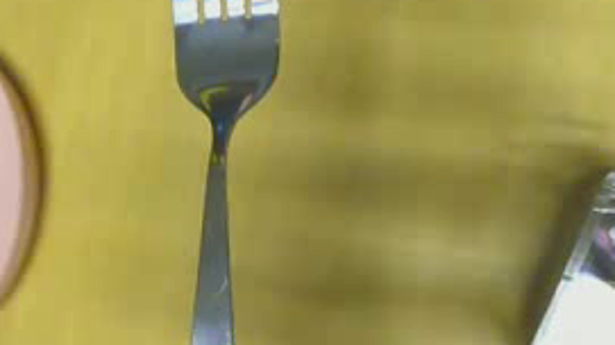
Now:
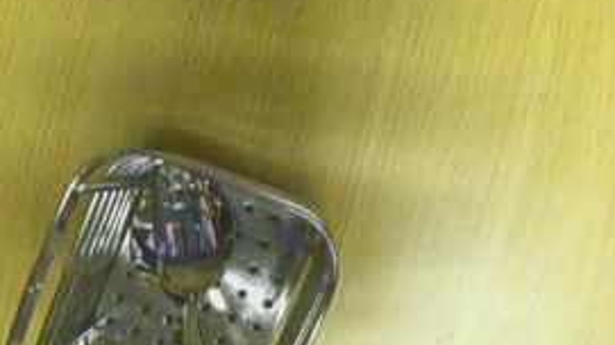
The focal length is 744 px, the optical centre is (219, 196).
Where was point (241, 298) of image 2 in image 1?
out of view
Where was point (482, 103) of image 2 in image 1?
out of view
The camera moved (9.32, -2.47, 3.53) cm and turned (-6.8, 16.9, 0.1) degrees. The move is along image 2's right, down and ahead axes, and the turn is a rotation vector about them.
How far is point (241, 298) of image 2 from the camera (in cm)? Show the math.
Same point in image 1: out of view, so can't triangulate
Depth by eye ≈ 27.3 cm
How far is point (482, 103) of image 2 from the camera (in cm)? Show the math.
Same point in image 1: out of view, so can't triangulate
Depth by eye ≈ 27.3 cm
